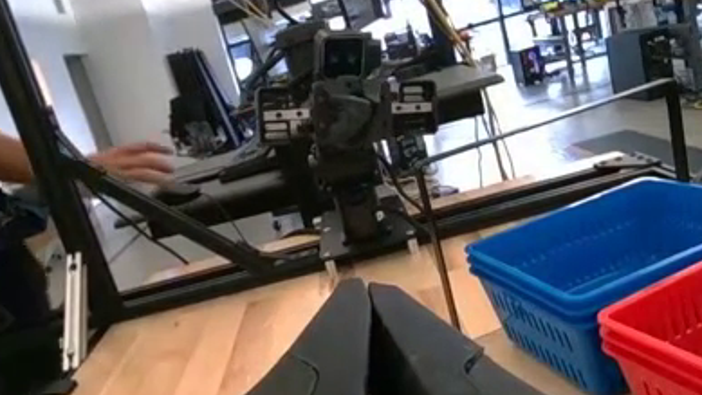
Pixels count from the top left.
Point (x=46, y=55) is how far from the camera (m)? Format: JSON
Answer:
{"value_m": 4.63}
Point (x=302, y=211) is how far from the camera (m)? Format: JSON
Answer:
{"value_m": 1.04}
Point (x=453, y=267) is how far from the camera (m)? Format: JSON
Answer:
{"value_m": 0.68}
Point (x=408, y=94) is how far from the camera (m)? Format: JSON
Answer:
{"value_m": 0.61}
